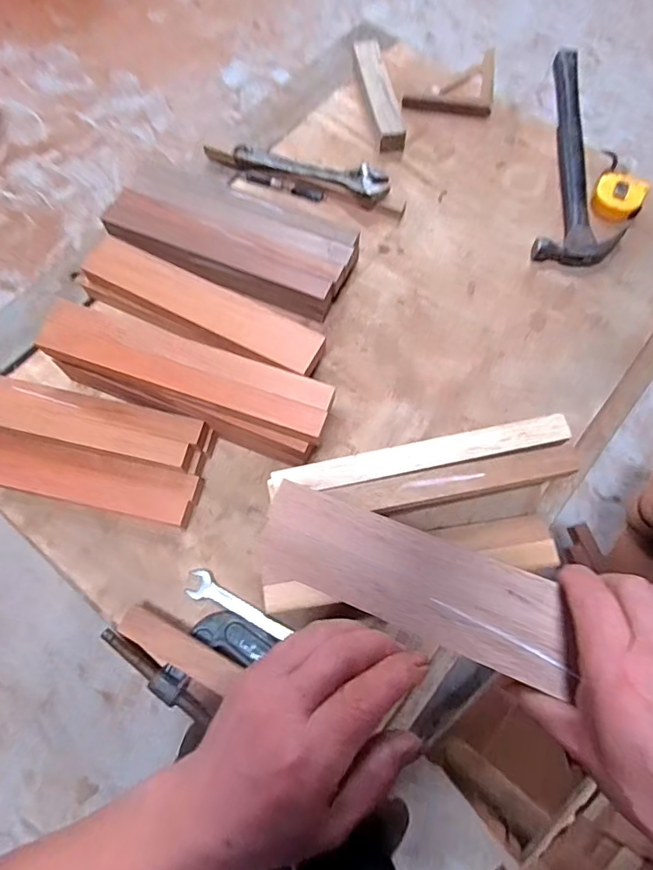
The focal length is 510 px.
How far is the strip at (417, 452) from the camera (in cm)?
55.3
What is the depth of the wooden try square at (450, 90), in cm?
85.5
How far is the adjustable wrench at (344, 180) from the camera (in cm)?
76.5
